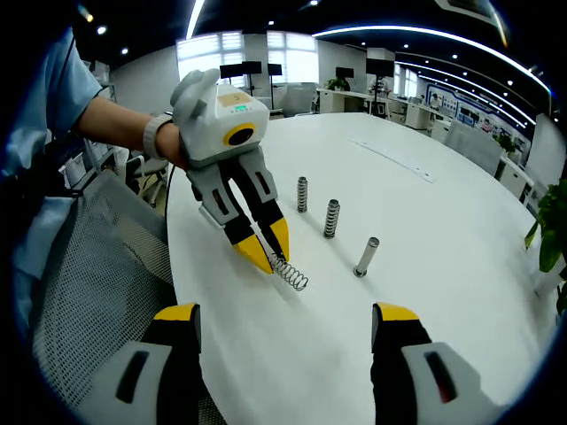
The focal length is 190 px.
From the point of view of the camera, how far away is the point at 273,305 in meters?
0.19

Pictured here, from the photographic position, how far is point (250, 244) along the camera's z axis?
0.591ft

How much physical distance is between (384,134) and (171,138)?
796 mm

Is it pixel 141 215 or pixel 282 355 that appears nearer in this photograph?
pixel 282 355

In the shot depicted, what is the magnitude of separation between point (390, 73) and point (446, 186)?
3.41m

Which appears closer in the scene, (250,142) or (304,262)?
(250,142)

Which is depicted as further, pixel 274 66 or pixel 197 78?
pixel 274 66

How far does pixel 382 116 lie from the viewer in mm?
3228

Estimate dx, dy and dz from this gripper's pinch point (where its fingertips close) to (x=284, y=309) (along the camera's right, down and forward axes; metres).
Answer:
(-0.006, 0.036, 0.063)

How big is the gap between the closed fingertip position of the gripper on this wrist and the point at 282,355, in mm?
77

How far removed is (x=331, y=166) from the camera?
1.407 feet

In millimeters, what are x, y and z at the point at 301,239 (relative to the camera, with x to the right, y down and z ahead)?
(21, 28, 264)

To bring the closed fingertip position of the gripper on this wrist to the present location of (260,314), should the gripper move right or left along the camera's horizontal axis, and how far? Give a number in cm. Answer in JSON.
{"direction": "left", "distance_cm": 3.2}

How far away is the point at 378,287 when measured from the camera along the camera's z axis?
19.9 centimetres

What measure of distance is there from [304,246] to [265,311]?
4.08 inches

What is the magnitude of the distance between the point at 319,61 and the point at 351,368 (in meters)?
5.74

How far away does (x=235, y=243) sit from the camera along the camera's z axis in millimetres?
176

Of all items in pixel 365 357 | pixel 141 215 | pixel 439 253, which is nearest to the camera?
pixel 365 357

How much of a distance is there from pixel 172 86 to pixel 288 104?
9.554 feet

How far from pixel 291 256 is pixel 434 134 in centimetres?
265.9

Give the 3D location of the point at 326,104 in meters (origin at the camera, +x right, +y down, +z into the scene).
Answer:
(0.815, -2.380, 3.305)

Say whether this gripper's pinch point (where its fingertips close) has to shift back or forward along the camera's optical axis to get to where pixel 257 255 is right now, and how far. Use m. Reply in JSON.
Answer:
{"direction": "forward", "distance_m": 0.057}

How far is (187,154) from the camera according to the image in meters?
0.15

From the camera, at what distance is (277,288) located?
0.21 meters

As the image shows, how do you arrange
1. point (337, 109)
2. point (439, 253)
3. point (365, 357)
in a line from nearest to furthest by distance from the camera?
1. point (365, 357)
2. point (439, 253)
3. point (337, 109)

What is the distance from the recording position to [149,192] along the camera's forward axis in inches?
70.61

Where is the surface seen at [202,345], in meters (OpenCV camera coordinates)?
(-0.091, 0.135, 0.153)
